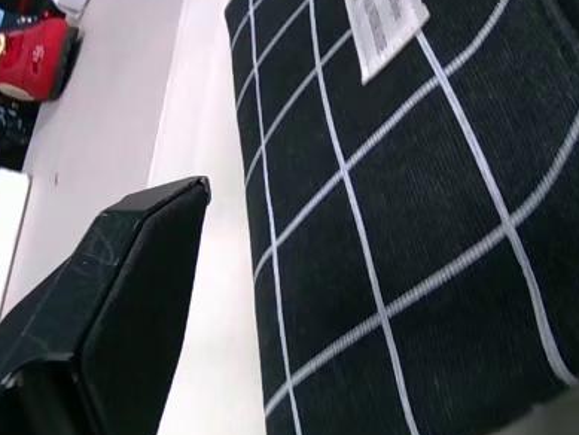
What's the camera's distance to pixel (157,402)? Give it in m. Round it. 0.08
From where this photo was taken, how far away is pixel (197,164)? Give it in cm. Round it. 28
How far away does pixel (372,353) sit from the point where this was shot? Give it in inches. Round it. 5
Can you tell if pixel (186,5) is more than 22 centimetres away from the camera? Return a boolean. True
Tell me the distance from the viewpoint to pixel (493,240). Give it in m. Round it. 0.10
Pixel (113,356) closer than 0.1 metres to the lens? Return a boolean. True
